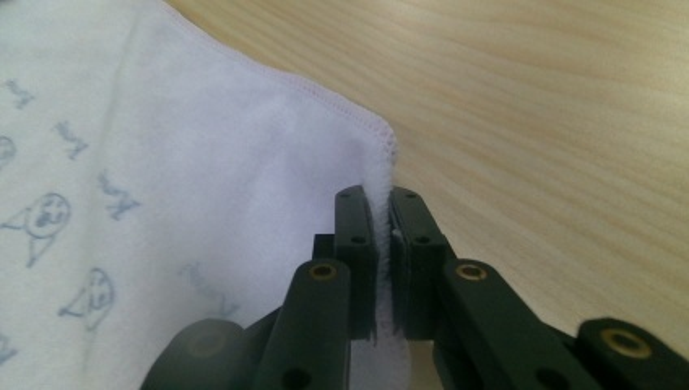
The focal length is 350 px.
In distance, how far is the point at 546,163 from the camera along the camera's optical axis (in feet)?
0.430

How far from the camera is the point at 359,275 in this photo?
0.077 m

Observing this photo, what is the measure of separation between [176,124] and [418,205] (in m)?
0.127

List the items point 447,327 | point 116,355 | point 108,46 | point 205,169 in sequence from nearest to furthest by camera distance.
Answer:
point 447,327, point 116,355, point 205,169, point 108,46

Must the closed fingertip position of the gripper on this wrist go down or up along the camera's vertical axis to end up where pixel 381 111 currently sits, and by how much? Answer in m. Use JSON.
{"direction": "up", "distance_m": 0.043}

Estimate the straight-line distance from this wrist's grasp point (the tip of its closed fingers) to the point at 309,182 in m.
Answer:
0.033

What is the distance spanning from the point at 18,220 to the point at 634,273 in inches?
9.49

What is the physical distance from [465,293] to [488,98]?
0.109 m

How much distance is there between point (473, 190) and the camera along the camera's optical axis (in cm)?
13.2

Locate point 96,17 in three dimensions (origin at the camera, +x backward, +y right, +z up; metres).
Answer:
(-0.214, -0.151, 0.109)

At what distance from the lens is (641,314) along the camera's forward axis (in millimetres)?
105

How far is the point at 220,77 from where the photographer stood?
174 mm

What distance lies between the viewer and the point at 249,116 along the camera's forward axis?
0.161 meters

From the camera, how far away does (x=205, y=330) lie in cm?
5.8

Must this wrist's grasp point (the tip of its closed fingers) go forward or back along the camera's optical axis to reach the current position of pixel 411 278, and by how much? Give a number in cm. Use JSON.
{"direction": "back", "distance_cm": 3.7}

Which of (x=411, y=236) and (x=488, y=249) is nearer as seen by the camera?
(x=411, y=236)

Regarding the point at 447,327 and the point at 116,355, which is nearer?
the point at 447,327

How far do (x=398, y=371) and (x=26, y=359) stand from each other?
0.120 meters

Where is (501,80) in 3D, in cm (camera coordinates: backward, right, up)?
(-15.0, 6.7, 4.9)

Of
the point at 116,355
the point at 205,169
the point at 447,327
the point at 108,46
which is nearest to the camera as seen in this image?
the point at 447,327

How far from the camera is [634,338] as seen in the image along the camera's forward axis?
0.054 meters

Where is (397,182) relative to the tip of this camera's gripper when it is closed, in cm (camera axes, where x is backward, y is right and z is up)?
(-1.8, 1.1, 1.1)

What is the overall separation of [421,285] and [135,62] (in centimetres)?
19.3

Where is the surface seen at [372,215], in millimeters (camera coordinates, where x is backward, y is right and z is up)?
(-105, 9, -6)

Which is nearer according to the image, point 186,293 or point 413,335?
point 413,335

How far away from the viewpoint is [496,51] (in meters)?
0.157

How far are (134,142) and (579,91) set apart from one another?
0.641 ft
